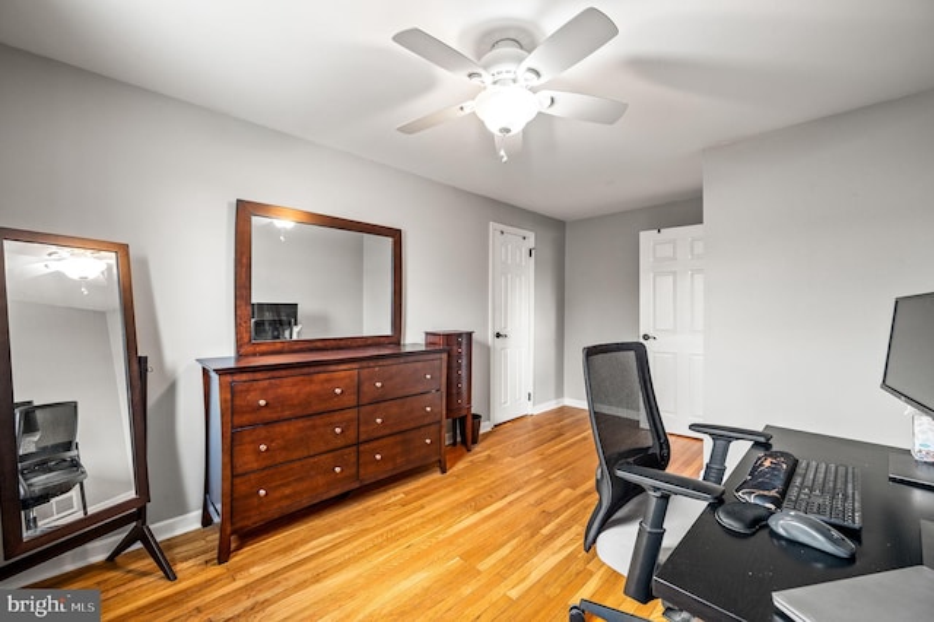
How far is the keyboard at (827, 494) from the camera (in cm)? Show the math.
Endpoints: (785, 495), (862, 521)
Actual size ≈ 21.3 cm
Size in the image = √((862 - 785)² + (521 - 495)²) = 81 px
Focal length ≈ 400 px
Depth = focal length × actual size / size in the image = 400 × 21.3 / 81 = 105.2 cm
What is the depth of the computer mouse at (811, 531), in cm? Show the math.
Endpoints: (769, 517), (855, 548)
Actual size ≈ 18.4 cm
Size in the image = √((855 - 769)² + (548 - 517)²) = 91 px
Depth = focal length × actual size / size in the image = 400 × 18.4 / 91 = 80.9 cm
